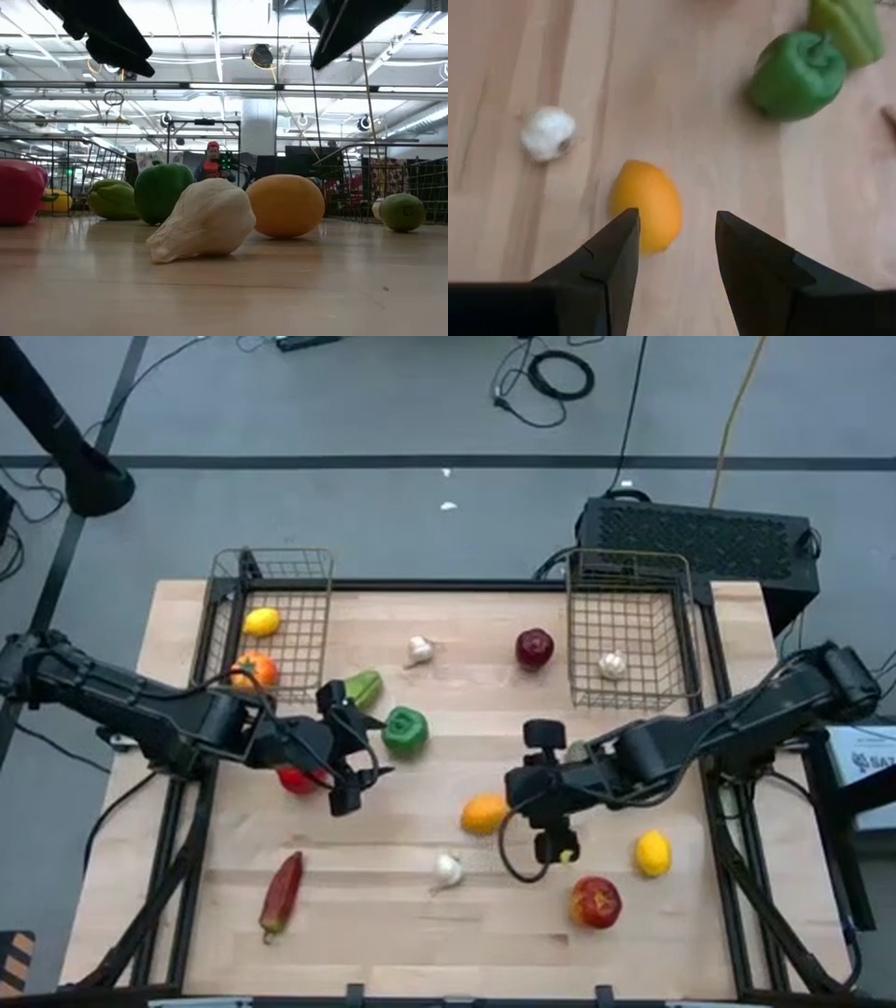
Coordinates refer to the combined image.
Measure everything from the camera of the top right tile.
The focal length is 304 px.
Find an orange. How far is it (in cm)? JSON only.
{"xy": [648, 205], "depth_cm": 23.2}
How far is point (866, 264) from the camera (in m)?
0.300
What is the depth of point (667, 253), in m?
0.274
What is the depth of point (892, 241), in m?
0.311
